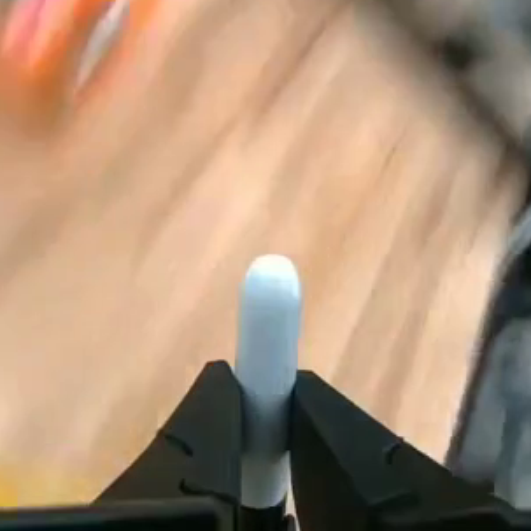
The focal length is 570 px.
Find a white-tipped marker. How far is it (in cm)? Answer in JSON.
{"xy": [269, 375], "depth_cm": 9.5}
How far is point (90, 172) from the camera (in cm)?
39.1
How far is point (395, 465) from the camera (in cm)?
6.8
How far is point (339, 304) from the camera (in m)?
0.483
